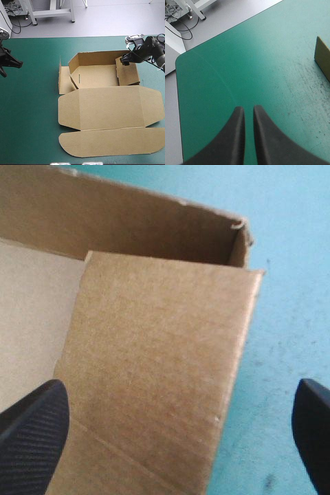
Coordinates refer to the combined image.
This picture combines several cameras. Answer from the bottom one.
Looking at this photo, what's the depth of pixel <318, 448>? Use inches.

4.1 inches

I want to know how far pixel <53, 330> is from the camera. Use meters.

0.240 meters

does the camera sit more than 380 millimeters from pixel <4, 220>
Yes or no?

no

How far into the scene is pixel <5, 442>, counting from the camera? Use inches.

3.3 inches

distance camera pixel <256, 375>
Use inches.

9.1 inches

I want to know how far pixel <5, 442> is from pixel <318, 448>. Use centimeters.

8.7 centimeters

